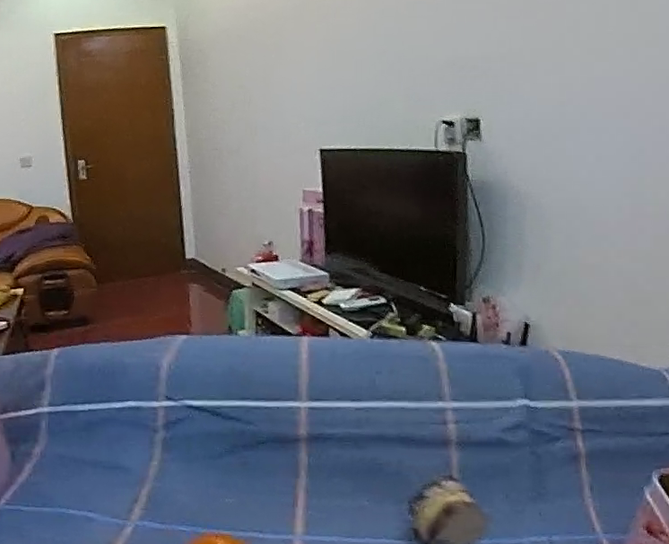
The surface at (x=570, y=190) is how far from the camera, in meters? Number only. 1.39
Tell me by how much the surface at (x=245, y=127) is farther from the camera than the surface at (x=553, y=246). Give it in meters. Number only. 1.75
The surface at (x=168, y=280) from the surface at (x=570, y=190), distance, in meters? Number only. 3.40
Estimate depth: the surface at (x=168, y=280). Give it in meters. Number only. 4.16
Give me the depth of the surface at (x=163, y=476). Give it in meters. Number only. 0.29
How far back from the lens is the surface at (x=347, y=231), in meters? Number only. 2.10
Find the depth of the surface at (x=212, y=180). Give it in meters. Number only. 3.85
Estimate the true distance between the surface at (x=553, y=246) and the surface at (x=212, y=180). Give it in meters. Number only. 2.86
